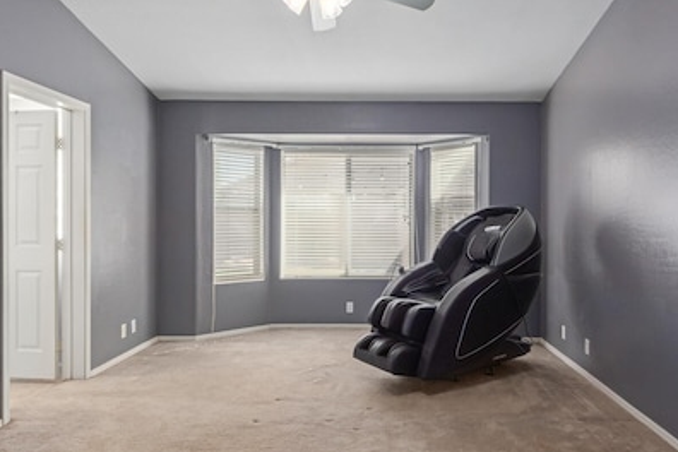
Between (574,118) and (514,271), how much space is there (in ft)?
4.81

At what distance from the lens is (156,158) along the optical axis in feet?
19.4

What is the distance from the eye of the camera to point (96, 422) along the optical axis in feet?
11.9

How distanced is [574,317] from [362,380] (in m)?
1.86

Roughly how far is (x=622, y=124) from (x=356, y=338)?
3.36 m

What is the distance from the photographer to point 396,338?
424cm

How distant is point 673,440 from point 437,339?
1.54 meters

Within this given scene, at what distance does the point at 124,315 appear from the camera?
17.1 feet

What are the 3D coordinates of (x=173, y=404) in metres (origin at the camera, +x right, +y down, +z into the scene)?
(-1.09, 1.19, 3.90)

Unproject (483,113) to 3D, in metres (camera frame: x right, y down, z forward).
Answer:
(1.51, -1.16, 5.73)

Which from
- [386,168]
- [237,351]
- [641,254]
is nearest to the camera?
[641,254]

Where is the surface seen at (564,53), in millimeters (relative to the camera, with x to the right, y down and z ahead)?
(1924, -1468, 4661)

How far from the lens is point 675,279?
295 cm

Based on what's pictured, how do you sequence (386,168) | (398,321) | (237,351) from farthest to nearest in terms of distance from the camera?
(386,168) → (237,351) → (398,321)

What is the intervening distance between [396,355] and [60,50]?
3.24 meters

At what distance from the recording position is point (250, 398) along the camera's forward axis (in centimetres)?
401

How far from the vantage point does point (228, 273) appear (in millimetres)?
6160

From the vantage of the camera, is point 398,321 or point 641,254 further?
point 398,321

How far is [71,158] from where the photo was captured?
14.9 ft

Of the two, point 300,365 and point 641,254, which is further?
point 300,365

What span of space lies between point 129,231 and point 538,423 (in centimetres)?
383

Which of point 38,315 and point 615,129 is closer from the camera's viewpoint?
point 615,129

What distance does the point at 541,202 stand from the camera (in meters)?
5.60
